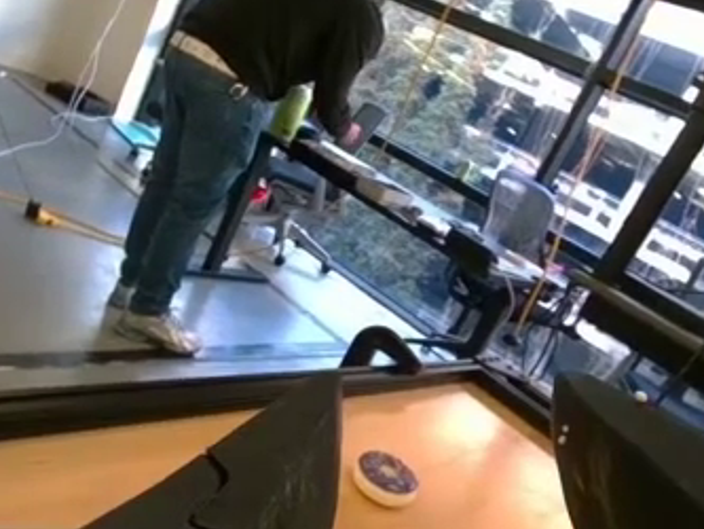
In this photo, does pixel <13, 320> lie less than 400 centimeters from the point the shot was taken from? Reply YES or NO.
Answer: YES.
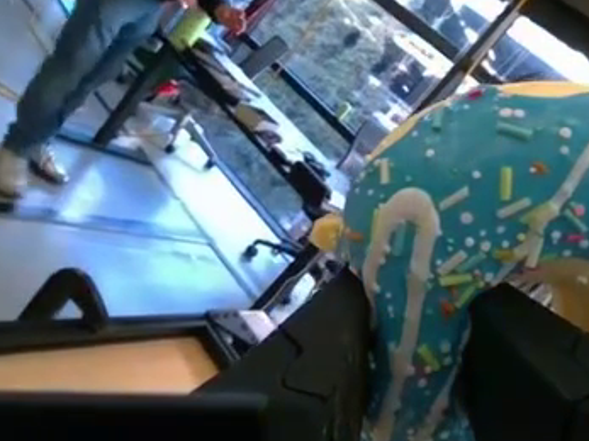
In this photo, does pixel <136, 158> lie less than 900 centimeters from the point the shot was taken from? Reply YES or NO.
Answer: YES.
